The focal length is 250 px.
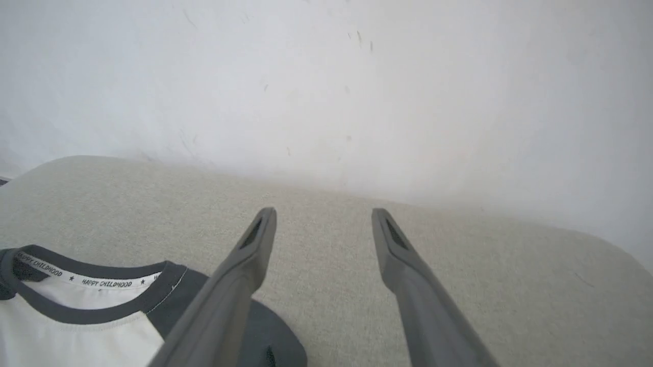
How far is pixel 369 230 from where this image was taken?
0.333 meters

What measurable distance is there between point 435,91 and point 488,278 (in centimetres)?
25.7

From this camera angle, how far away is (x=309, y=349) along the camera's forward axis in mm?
217

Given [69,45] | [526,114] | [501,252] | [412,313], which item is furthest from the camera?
[69,45]

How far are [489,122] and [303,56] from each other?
0.979 ft

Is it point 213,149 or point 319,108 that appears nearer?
point 319,108

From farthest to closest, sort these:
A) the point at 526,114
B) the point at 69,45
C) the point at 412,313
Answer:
the point at 69,45, the point at 526,114, the point at 412,313

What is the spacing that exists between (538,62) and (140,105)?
2.372 ft

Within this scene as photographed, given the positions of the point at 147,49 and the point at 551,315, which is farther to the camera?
the point at 147,49

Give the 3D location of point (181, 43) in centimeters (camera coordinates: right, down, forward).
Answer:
(-24.7, -24.0, 42.8)

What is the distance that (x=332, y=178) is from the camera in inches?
20.73

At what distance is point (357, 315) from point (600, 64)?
414mm

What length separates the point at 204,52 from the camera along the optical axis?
427 millimetres

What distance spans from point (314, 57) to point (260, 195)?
0.228m

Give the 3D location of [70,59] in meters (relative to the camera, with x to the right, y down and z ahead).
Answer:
(-0.548, -0.266, 0.515)

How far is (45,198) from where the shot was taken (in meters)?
0.389

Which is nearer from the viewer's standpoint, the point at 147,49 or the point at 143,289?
the point at 143,289

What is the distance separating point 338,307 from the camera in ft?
0.813

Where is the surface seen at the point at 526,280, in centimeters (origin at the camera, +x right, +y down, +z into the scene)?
(23.1, 11.2, 27.9)

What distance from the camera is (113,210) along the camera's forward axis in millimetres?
357

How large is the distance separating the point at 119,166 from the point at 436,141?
22.77 inches

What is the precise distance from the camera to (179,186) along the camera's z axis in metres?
0.412

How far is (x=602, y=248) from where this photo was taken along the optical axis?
328 mm
